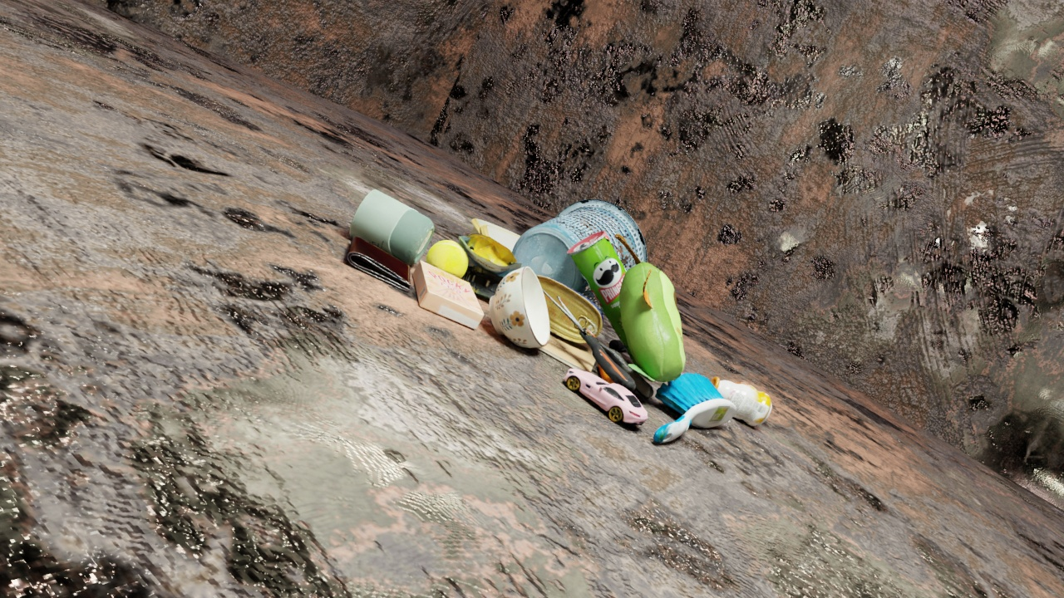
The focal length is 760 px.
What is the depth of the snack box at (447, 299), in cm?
107.4
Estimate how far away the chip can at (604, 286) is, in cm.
127.3
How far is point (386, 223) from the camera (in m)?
1.130
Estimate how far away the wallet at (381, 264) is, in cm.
107.3
